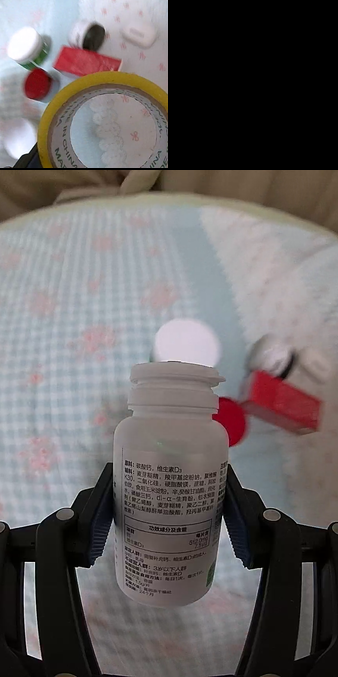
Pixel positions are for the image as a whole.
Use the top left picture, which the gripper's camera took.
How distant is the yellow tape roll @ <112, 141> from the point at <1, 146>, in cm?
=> 24.6 cm
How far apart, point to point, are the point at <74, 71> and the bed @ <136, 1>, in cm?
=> 19.8 cm
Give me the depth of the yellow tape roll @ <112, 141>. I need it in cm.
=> 22.2 cm
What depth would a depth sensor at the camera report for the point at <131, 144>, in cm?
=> 21.1 cm
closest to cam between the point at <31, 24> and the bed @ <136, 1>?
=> The bed @ <136, 1>
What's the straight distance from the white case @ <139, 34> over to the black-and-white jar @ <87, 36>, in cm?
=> 9.3 cm
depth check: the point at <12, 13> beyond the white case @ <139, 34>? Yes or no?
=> Yes
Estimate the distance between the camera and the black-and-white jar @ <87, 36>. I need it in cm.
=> 24.0 cm
